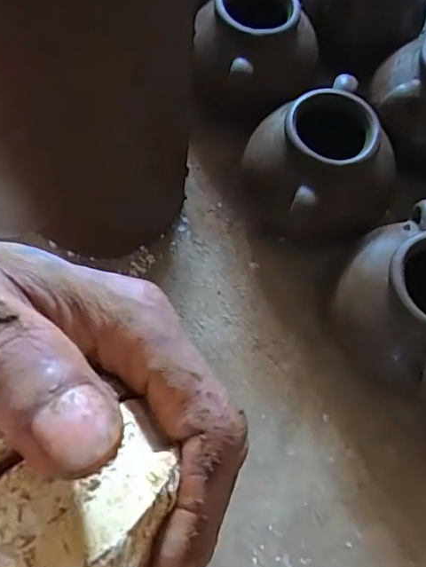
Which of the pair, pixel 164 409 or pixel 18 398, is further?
pixel 164 409

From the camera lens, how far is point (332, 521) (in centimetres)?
81.2

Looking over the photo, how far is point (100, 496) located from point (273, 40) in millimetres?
929

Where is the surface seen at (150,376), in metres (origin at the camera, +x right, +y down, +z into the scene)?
(-0.018, 0.027, 0.145)

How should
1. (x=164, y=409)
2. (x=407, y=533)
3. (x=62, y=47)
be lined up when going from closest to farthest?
(x=164, y=409), (x=62, y=47), (x=407, y=533)

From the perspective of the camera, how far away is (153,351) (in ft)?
0.473

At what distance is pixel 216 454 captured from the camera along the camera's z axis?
0.139 meters

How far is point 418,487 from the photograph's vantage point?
2.706 ft

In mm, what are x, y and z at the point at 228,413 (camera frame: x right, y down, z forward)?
(4, 37, 143)

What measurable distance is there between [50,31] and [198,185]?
50.3 cm

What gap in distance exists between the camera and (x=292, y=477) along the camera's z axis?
2.737 feet

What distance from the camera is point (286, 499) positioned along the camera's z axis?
2.687 ft

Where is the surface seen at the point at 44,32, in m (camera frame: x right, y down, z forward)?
(-0.185, -0.276, 0.538)

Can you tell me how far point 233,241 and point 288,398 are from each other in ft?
1.010

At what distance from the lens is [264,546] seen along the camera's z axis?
796 mm

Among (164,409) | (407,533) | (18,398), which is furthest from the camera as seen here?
(407,533)

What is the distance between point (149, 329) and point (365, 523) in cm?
80.3

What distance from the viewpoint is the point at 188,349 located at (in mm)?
149

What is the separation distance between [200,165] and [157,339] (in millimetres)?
911

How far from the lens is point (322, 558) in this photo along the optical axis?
795mm

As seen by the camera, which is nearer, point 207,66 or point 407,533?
point 407,533

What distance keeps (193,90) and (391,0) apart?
0.451 metres

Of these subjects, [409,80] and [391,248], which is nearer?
[391,248]
